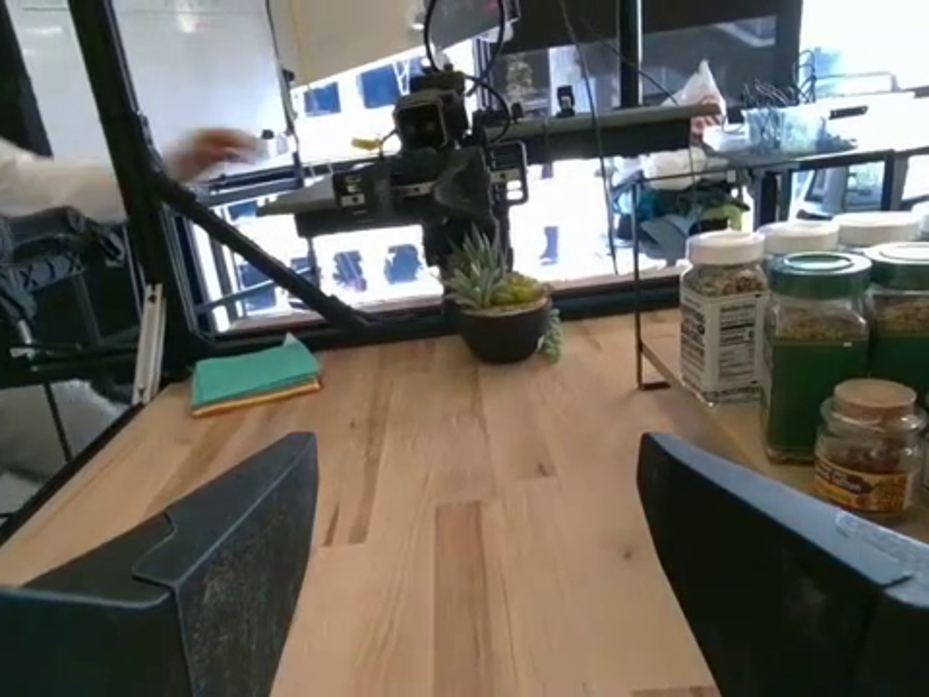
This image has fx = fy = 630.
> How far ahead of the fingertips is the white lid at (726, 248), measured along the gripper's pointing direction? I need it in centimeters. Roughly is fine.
About 28 centimetres.
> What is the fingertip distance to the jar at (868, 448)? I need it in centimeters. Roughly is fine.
About 25 centimetres.
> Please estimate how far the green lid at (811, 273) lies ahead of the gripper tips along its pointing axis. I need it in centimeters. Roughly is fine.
About 20 centimetres.
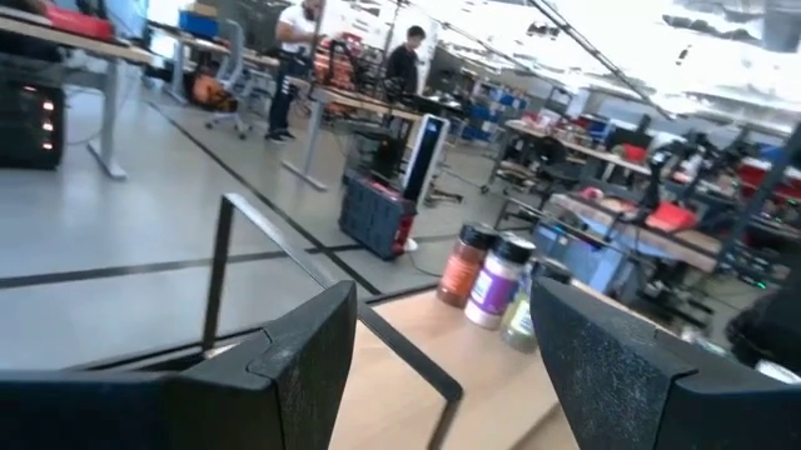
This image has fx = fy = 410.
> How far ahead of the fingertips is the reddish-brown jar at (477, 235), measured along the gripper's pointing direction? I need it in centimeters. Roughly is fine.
About 35 centimetres.
